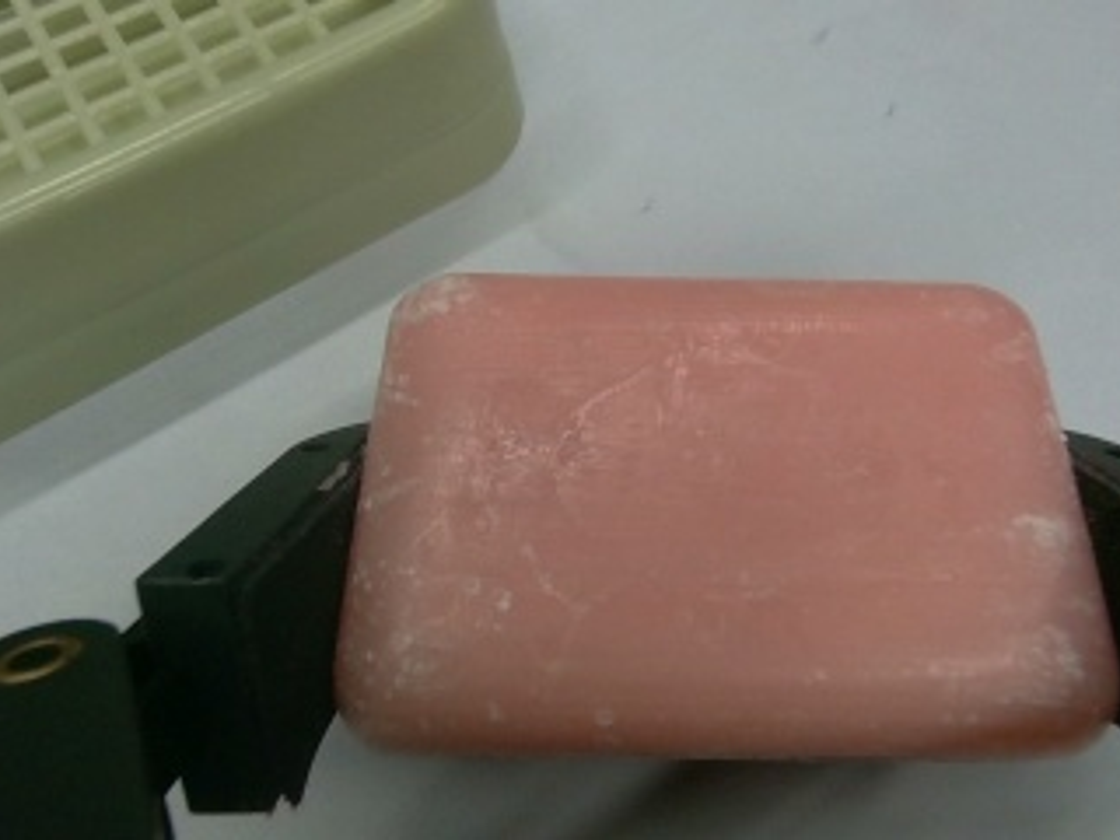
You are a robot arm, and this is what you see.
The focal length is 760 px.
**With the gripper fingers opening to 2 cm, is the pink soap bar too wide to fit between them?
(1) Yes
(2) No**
1

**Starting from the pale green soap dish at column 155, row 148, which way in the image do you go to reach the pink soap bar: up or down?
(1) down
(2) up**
1

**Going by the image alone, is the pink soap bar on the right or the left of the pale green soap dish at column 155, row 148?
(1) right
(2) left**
1

